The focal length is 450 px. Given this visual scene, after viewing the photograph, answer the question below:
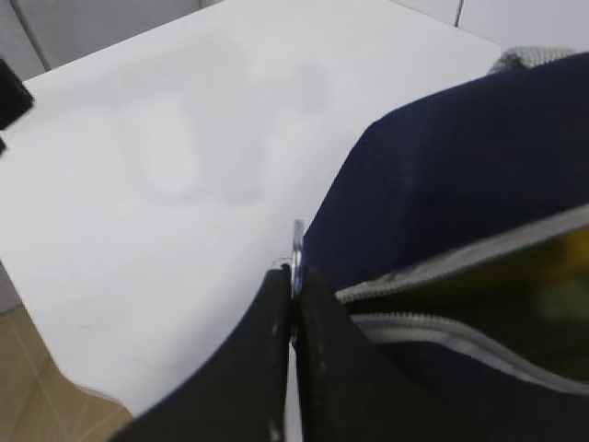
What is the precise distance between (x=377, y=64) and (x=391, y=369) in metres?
0.546

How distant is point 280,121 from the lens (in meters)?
0.494

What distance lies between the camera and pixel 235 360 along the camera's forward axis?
0.077 metres

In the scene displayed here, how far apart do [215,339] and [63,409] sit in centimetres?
111.6

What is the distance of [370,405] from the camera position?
0.063 meters

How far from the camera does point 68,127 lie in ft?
1.651

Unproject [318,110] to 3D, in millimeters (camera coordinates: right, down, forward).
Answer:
(25, -106, 510)

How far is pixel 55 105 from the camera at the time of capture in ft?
1.744

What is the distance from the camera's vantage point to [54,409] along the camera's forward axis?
1199mm

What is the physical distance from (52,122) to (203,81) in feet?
0.573

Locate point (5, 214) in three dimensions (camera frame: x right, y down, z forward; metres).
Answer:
(-0.275, 0.010, 0.430)

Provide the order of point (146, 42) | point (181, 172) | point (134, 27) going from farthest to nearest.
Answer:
point (134, 27) > point (146, 42) > point (181, 172)

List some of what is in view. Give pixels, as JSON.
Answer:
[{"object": "grey zipper track", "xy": [442, 259]}]

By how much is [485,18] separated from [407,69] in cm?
13.7

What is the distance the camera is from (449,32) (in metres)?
0.615

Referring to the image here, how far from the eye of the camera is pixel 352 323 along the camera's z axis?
0.089 m

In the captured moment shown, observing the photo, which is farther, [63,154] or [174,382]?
[63,154]
